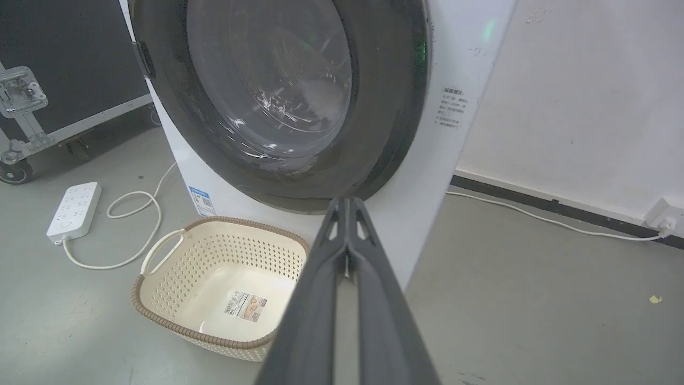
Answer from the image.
Between the spot at x=587, y=59 and the spot at x=238, y=166, the more distant from the lens is the spot at x=587, y=59.
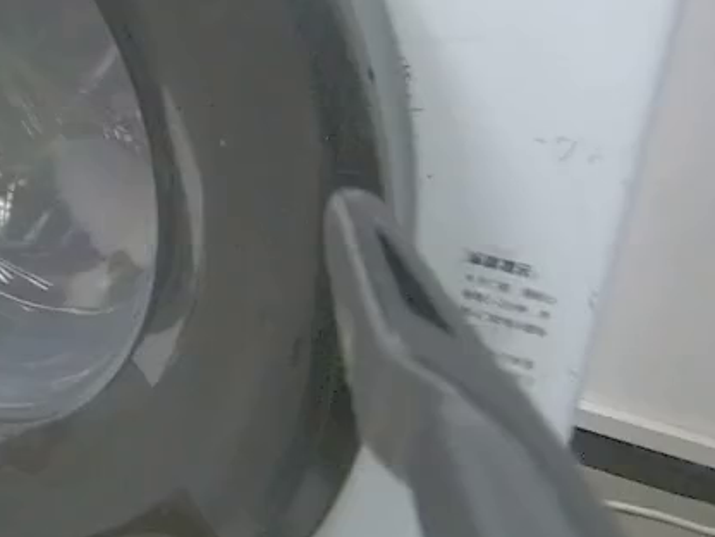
Between the spot at x=609, y=439 and the spot at x=246, y=305, the more distant from the lens is the spot at x=609, y=439.
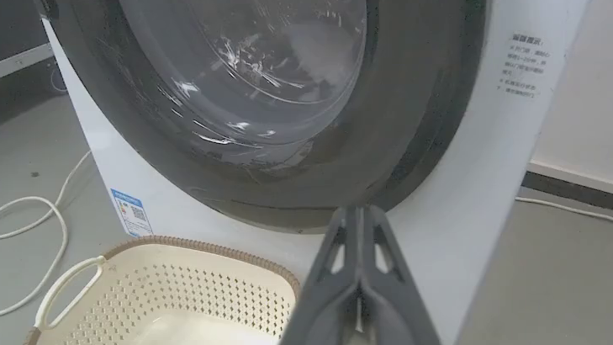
Between the spot at x=56, y=15 and the spot at x=222, y=243, the more distant from the lens is the spot at x=222, y=243.
